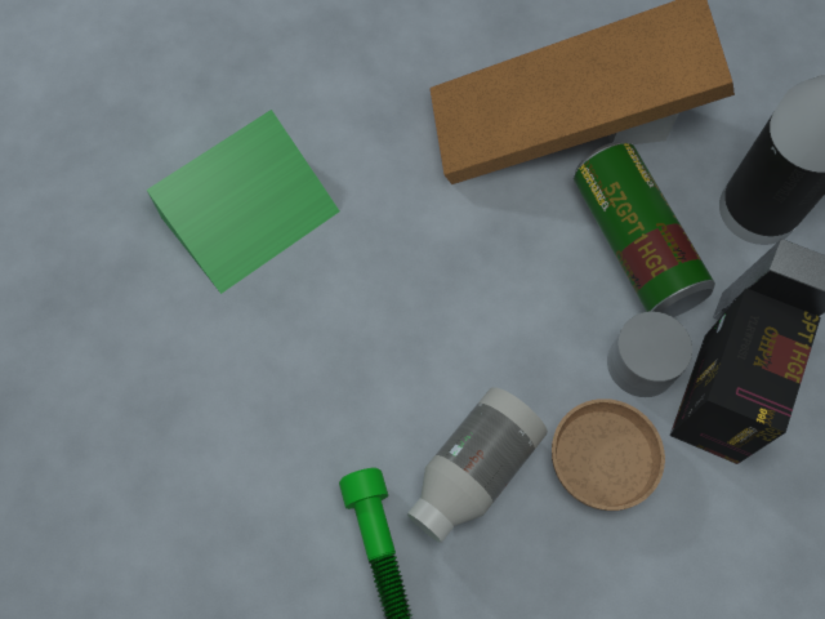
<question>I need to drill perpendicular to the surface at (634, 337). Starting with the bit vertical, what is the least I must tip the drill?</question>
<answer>0°</answer>
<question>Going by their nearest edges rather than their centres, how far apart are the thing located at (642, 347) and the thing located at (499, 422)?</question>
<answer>2.9 inches</answer>
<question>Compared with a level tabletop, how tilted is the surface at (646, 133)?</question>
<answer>90°</answer>
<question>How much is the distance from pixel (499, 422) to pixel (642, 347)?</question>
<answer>4.7 inches</answer>
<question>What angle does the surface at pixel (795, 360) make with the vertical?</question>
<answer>90°</answer>
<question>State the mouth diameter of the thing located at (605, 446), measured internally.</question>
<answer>2.9 inches</answer>
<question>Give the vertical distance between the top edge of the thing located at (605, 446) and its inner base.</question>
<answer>0.6 inches</answer>
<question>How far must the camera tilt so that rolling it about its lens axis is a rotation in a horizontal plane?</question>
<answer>22°</answer>
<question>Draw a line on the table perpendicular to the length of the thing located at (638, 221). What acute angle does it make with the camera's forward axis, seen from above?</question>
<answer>67°</answer>
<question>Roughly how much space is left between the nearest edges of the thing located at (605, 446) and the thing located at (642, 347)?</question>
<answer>0.6 inches</answer>
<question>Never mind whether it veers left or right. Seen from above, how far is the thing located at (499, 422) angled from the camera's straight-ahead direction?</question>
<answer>39°</answer>
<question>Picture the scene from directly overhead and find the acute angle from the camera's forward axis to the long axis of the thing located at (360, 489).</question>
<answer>17°</answer>
